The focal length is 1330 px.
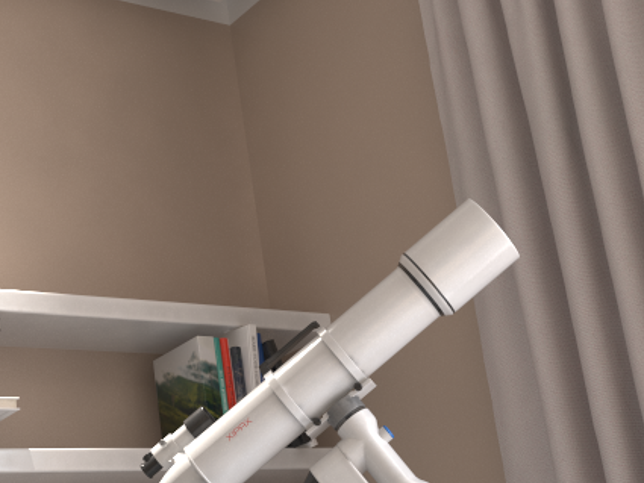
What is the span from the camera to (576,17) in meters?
2.47

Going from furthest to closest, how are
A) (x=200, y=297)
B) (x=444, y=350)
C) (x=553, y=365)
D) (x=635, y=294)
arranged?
(x=200, y=297), (x=444, y=350), (x=553, y=365), (x=635, y=294)

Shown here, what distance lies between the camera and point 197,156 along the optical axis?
343 cm

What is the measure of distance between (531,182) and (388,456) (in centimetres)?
84

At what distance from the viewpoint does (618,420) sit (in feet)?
7.53

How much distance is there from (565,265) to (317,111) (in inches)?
42.5

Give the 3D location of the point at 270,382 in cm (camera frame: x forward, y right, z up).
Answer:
(199, -8, -21)

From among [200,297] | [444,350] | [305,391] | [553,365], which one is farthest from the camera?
[200,297]

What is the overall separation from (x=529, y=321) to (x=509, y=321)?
0.43 feet

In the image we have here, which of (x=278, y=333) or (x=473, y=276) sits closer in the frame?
(x=473, y=276)

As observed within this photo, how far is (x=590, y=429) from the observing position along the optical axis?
7.95 ft

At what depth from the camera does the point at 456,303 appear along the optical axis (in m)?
2.00

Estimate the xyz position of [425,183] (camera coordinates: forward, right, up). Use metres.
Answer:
(2.97, 0.23, 0.13)

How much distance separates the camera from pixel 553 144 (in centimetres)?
248

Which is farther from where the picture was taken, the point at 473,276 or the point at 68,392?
the point at 68,392

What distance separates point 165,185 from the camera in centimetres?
333

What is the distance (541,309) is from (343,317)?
1.94ft

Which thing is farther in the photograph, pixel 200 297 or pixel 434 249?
pixel 200 297

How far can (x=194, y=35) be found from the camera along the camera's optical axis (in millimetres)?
3570

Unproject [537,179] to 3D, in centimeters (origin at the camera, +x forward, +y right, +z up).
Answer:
(261, 42, 12)

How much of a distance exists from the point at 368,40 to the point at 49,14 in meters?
0.80

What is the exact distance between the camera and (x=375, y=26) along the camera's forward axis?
317 centimetres

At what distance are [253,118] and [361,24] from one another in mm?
469
